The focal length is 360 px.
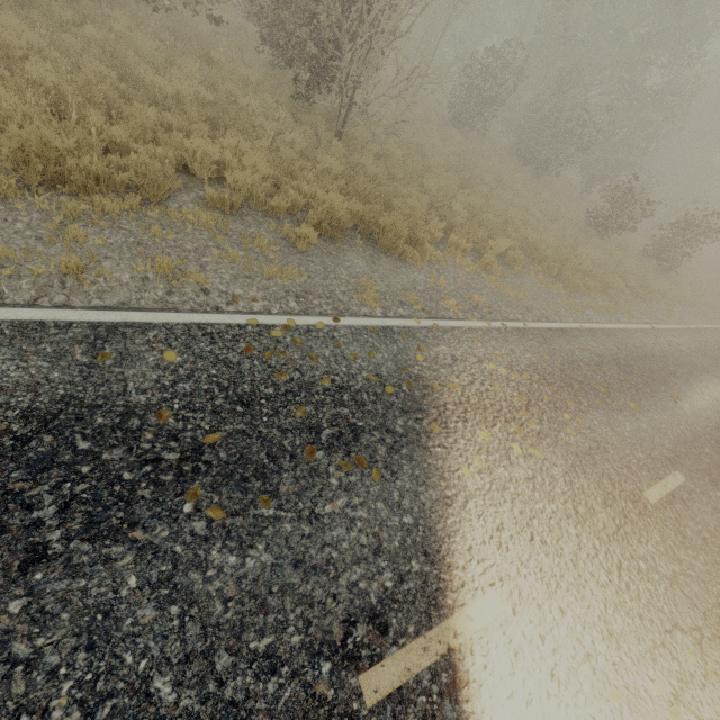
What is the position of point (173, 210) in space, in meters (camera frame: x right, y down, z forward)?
(-2.73, -2.19, 5.29)

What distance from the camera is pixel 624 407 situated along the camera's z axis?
22.4ft

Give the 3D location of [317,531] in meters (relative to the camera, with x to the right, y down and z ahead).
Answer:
(-0.35, 1.41, 2.97)

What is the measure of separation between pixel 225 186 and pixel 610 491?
8.02 meters

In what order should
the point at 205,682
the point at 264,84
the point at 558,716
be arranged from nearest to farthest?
the point at 205,682 → the point at 558,716 → the point at 264,84

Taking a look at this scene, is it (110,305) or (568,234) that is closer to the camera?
(110,305)

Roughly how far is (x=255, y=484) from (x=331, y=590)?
1002 mm

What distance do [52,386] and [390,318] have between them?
4179 mm

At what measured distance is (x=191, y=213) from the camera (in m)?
5.41

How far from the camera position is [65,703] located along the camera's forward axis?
1866 millimetres

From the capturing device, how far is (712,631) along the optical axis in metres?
4.07

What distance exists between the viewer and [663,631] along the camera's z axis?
378 cm

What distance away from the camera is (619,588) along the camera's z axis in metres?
3.89

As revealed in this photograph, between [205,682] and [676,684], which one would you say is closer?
[205,682]

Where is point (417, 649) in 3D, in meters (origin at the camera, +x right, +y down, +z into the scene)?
(0.43, 2.17, 2.70)

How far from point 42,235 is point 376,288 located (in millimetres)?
4510

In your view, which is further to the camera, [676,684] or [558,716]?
[676,684]

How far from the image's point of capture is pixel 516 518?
394 cm

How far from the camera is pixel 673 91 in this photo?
2091 centimetres

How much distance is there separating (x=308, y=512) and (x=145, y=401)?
1.71 meters

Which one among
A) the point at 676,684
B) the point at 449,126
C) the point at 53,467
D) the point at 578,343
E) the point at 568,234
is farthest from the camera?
the point at 449,126

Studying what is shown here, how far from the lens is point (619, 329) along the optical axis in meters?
10.2

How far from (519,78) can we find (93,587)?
2711 centimetres
